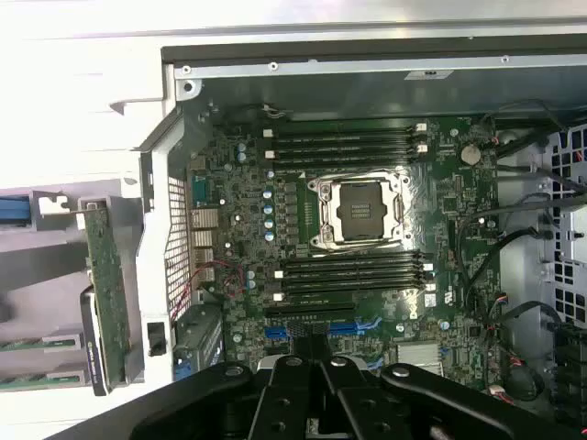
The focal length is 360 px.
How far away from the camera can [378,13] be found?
368 mm

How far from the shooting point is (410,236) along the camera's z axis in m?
0.362

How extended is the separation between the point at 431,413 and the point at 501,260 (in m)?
0.338

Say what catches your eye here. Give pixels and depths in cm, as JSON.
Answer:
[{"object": "open processor socket", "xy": [358, 213], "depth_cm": 35.8}, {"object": "ram sticks", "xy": [34, 345], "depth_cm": 35.6}, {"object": "motherboard", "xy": [248, 228], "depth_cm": 35.8}]

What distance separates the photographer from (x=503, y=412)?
0.265 feet

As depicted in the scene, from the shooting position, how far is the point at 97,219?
1.015 feet

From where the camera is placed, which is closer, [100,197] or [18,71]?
[100,197]

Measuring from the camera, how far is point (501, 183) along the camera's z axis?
0.369 meters

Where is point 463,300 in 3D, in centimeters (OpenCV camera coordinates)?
(17.4, 7.8, 36.6)

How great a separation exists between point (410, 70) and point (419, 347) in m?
0.266

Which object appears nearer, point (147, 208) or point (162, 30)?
point (147, 208)

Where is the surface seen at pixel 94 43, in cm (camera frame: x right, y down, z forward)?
(-20.4, -18.7, 36.8)

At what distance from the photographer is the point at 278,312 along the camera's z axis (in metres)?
0.359

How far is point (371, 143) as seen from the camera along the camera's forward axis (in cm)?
35.7

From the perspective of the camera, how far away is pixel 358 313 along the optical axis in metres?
0.364

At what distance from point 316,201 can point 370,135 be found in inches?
3.30
